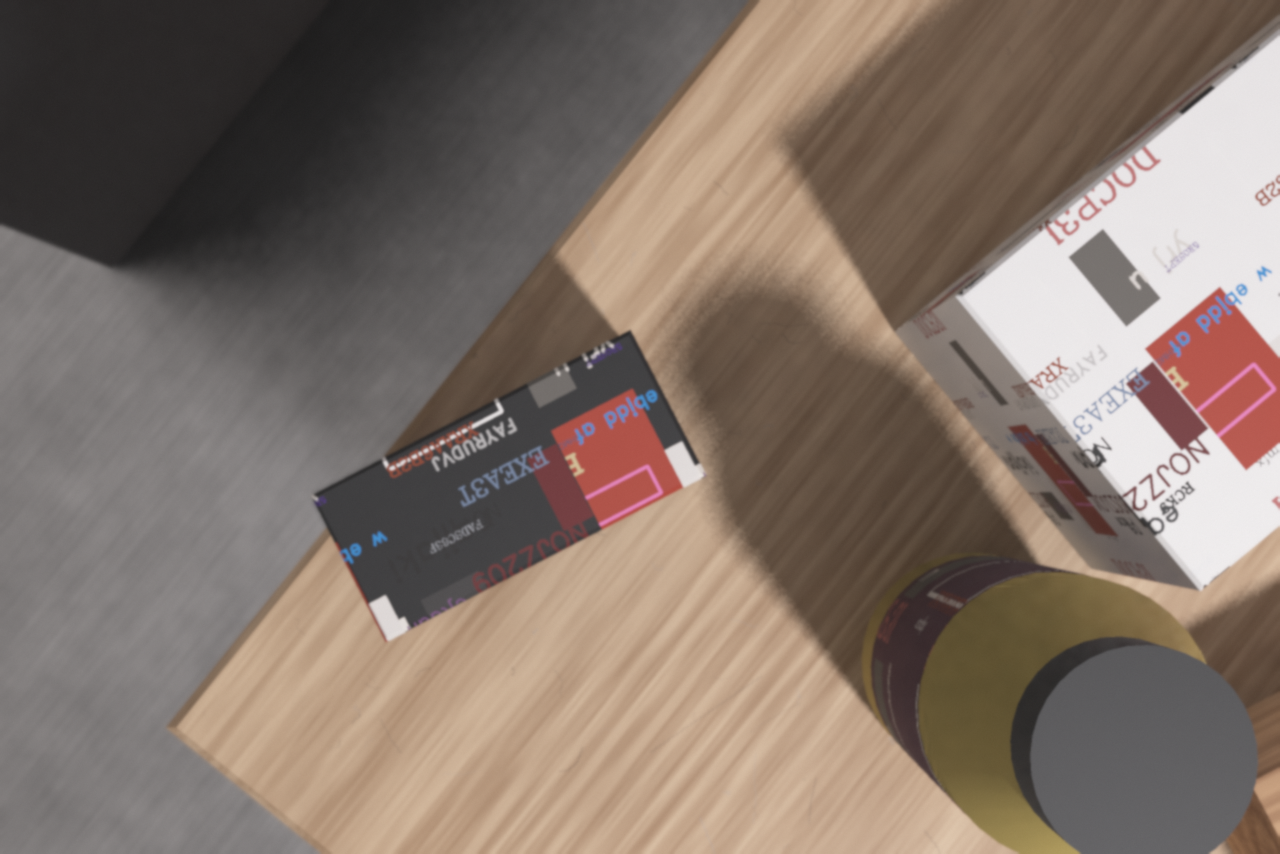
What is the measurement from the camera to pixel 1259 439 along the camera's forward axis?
0.289 m

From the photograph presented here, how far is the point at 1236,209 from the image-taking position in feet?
0.952

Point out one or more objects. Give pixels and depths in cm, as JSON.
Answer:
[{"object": "box", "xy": [508, 485], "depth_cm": 30.3}]

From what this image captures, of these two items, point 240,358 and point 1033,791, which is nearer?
point 1033,791

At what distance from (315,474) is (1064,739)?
965 mm

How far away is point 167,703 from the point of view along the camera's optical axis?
115.9 centimetres

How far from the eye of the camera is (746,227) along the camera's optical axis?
363mm

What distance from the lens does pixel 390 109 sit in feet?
3.838

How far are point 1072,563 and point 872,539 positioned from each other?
4.1 cm

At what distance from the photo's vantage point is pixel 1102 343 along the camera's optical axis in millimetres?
289

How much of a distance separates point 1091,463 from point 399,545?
4.55 inches

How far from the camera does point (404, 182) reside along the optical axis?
1.168 m

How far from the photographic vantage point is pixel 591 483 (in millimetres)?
303

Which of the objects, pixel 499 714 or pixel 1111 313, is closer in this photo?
pixel 1111 313

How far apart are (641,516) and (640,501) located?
5.9 cm

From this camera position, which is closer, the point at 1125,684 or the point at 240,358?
the point at 1125,684

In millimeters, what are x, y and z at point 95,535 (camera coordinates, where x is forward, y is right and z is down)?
(1162, -354, 70)

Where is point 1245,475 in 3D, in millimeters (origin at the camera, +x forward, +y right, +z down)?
(289, 98, 8)
